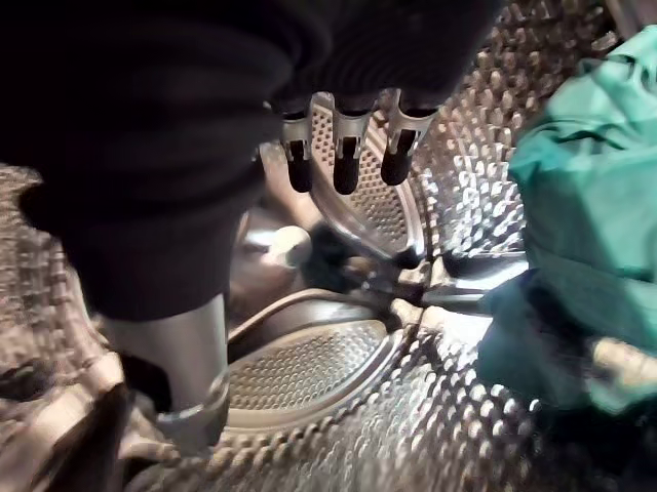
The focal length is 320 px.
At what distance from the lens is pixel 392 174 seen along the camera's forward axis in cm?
17.3

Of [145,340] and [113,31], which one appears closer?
[113,31]

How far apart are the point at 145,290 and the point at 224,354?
32 mm

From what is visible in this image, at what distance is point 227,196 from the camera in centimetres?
6.2

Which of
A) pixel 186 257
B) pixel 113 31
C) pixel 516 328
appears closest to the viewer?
pixel 113 31

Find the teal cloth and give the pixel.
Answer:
(590, 237)

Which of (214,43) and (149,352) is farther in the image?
(149,352)

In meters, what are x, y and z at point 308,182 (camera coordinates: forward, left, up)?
(0.183, 0.001, 0.044)

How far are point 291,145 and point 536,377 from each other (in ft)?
0.450

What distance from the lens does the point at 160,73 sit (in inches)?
1.83

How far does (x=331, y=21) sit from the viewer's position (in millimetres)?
63

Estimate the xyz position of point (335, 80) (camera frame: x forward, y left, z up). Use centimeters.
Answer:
(9.0, -0.7, 5.0)

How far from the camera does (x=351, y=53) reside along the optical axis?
7.9cm

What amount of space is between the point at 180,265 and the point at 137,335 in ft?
0.067

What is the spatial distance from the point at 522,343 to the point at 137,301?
0.097m

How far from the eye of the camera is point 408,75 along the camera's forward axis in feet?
0.290

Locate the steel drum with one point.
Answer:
(339,369)

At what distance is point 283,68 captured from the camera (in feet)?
0.220

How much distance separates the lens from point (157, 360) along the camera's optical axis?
74mm
